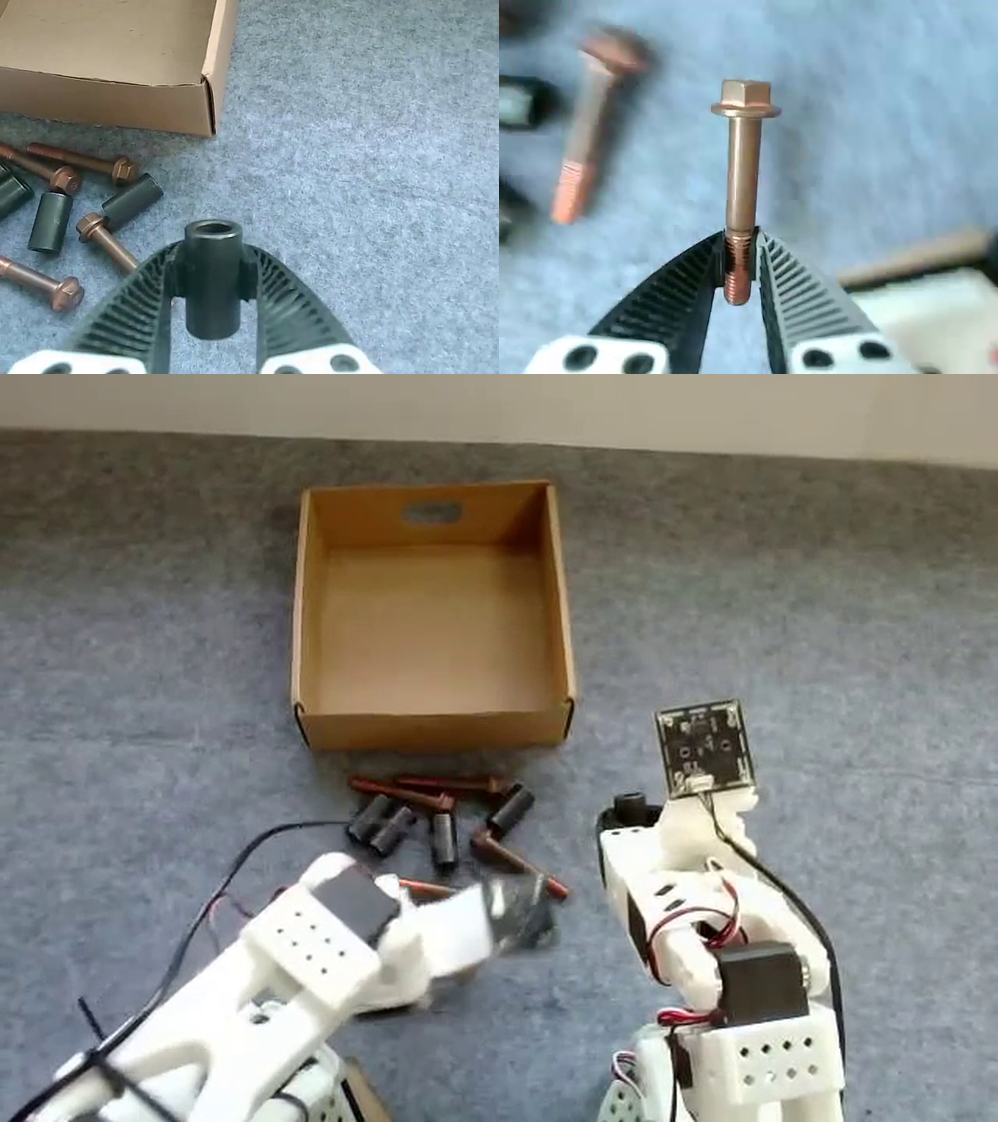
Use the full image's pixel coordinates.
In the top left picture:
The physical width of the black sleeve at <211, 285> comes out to 17 millimetres.
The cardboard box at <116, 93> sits 200 millimetres from the camera.
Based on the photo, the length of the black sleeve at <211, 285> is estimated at 38 millimetres.
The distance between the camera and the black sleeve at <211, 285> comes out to 108 millimetres.
